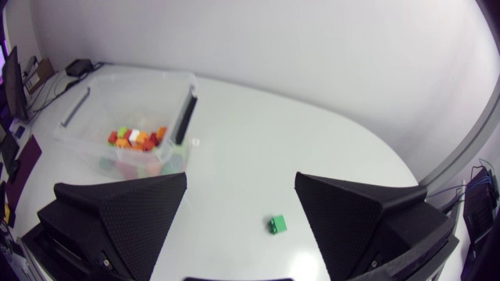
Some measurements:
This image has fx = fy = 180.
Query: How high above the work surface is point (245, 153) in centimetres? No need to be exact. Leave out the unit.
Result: 0
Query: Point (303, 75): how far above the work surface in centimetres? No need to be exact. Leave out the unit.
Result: 9
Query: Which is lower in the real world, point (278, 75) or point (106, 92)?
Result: point (278, 75)
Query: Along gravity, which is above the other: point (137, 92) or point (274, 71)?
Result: point (137, 92)
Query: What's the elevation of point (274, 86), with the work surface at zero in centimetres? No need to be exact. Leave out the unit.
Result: 2
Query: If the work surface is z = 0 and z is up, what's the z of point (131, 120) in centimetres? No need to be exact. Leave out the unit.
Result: 6
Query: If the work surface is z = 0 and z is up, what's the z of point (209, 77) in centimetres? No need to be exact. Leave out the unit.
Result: 0
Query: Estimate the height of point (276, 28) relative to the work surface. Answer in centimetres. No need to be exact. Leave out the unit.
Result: 22
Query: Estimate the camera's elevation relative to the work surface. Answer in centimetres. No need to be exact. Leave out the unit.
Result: 35
